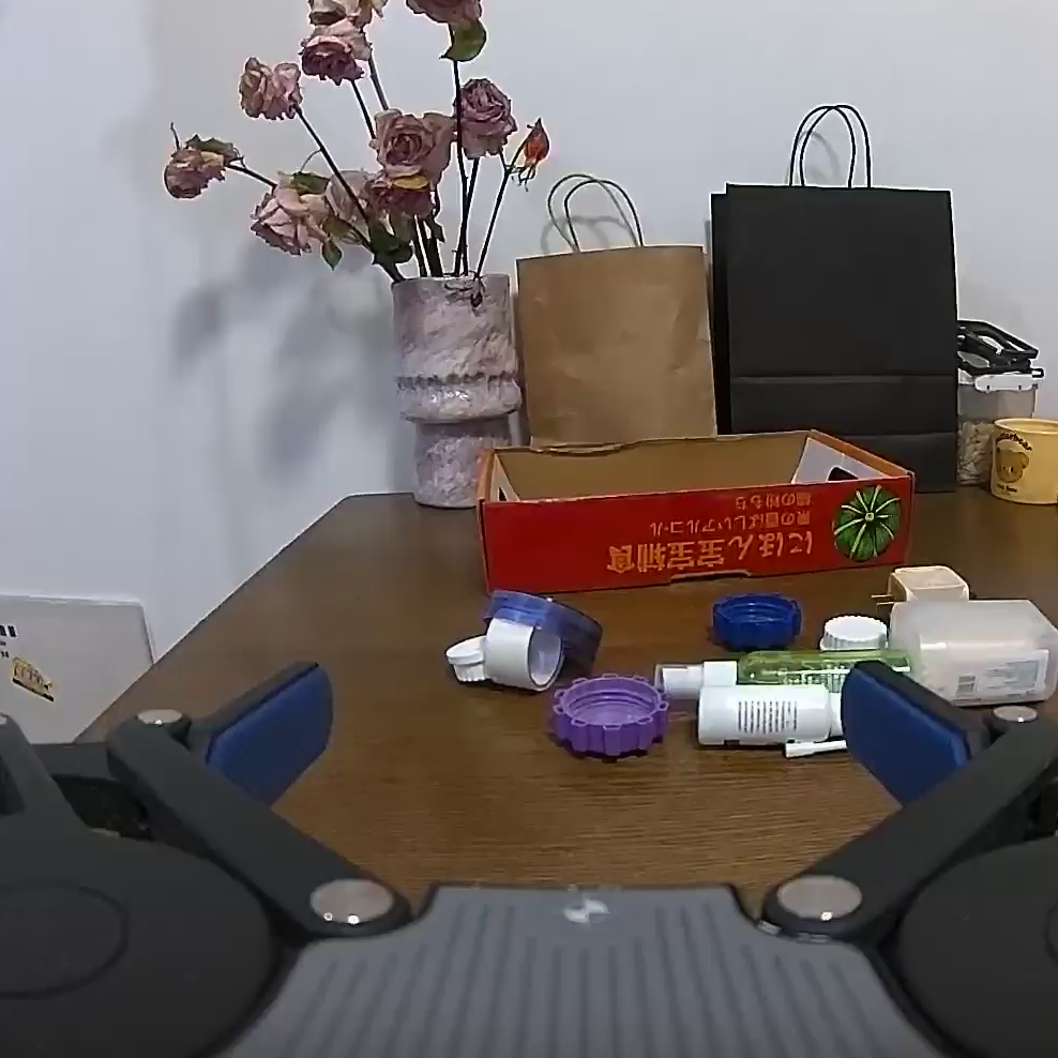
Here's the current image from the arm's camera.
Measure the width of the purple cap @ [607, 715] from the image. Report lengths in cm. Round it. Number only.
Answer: 5
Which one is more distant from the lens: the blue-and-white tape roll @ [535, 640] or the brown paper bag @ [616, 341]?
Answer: brown paper bag
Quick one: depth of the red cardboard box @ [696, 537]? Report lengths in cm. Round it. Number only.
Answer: 57
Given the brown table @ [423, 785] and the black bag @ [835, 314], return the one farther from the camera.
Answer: black bag
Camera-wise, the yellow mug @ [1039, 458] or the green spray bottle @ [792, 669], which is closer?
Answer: green spray bottle
